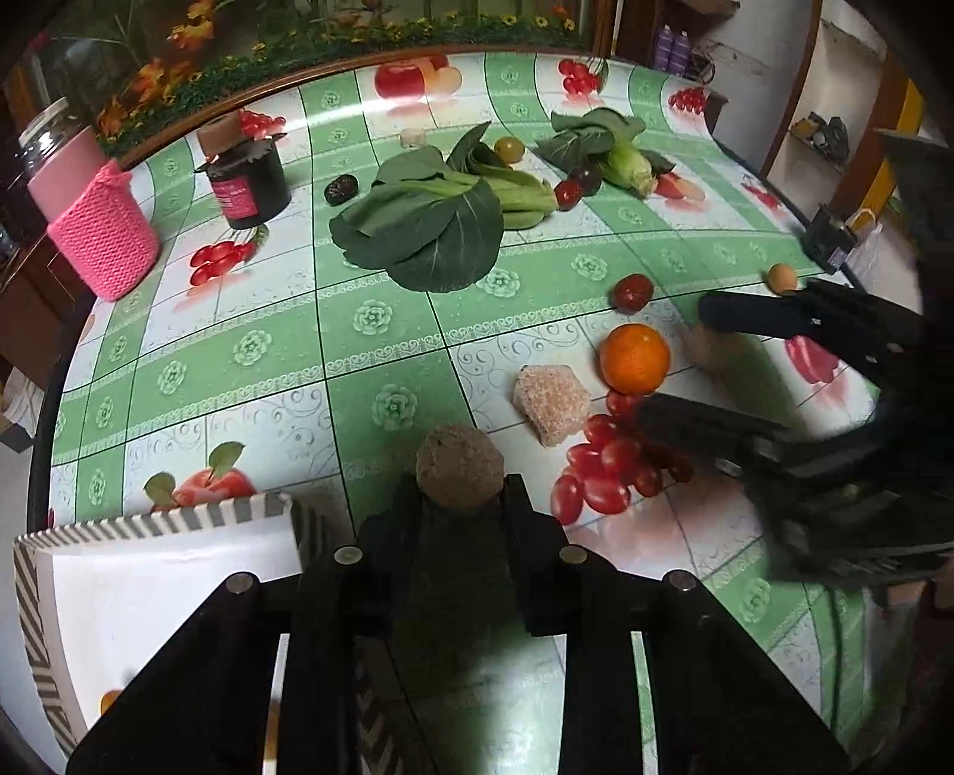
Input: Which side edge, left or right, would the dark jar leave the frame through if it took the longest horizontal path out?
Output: Right.
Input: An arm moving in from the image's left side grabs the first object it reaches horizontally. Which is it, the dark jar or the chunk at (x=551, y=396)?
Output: The dark jar.
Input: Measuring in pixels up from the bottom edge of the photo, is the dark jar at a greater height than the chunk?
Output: Yes.
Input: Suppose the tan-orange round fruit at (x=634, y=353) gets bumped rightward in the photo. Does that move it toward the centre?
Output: No.
